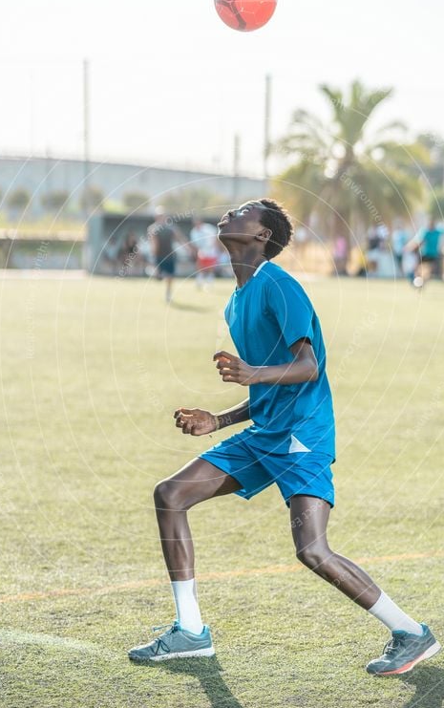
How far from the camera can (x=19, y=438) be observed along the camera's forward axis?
10023 millimetres

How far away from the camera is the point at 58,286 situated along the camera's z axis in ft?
105

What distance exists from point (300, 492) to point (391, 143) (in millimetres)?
41638

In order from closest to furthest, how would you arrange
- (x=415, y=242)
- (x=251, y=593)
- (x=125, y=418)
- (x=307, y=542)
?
1. (x=307, y=542)
2. (x=251, y=593)
3. (x=125, y=418)
4. (x=415, y=242)

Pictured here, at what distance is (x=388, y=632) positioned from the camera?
536cm

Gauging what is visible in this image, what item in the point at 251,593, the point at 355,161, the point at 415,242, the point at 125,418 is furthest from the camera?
the point at 355,161

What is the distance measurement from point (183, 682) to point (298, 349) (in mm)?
1457

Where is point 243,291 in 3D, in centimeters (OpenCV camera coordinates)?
(9, -27, 490)

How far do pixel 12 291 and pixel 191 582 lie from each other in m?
25.8

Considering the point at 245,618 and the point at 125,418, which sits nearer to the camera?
the point at 245,618

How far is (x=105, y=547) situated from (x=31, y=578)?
71 cm

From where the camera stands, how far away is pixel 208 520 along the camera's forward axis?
750 cm

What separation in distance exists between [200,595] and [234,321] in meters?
1.68

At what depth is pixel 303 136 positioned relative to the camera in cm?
4400

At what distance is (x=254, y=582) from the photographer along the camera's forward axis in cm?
611

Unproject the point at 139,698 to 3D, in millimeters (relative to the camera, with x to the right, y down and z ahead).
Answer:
(-328, 1379, 4575)

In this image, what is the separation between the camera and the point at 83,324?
20382 mm

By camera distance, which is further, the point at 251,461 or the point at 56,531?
the point at 56,531

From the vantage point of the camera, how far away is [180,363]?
15.3 meters

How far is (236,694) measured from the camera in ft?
15.1

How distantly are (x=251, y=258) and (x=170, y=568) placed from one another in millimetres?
1396

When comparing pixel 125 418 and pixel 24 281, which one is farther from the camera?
pixel 24 281

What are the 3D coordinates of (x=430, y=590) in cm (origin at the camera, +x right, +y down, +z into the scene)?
(109, 124, 599)
